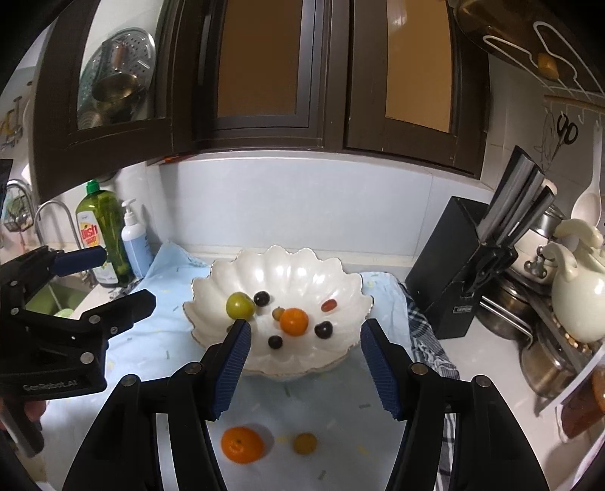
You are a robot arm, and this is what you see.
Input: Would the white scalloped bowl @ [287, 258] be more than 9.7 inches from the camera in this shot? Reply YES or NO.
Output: YES
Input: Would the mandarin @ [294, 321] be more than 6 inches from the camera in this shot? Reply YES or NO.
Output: YES
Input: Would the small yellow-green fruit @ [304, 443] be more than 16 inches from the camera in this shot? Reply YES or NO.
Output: NO
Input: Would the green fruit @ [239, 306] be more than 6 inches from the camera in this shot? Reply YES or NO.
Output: YES
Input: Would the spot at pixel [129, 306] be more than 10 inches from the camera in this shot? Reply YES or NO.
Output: NO
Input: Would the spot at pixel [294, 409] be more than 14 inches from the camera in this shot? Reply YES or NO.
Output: NO
